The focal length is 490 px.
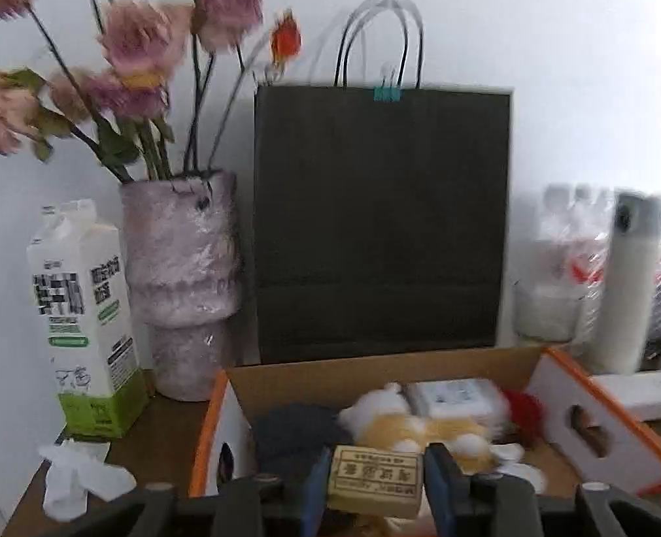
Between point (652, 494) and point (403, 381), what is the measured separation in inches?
9.90

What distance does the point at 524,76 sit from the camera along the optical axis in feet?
1.752

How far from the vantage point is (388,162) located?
45.7 cm

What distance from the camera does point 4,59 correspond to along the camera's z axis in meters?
0.492

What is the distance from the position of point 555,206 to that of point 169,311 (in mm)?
477

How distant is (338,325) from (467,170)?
0.200 metres

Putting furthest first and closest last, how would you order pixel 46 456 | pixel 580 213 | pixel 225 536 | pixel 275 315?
pixel 580 213 → pixel 275 315 → pixel 46 456 → pixel 225 536

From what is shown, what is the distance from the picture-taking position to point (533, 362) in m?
0.457

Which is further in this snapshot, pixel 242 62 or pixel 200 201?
pixel 242 62

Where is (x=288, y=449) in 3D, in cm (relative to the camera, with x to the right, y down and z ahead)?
(-3.5, 14.2, 36.6)

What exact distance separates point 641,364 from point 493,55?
0.433m

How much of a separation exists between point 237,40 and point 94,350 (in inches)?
11.70

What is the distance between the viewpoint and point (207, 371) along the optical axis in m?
0.502

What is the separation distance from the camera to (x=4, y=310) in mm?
585

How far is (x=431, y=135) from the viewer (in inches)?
17.79

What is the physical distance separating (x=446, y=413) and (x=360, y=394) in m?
0.089

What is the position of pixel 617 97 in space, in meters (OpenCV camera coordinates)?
(0.370, -0.242, 0.541)

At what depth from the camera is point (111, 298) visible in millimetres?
434

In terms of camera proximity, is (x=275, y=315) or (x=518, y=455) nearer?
(x=518, y=455)

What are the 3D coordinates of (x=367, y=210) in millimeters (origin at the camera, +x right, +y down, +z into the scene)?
(34, -56, 465)

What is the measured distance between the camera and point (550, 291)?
547 mm

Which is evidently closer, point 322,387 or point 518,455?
point 518,455

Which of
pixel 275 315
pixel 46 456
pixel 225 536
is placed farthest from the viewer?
pixel 275 315
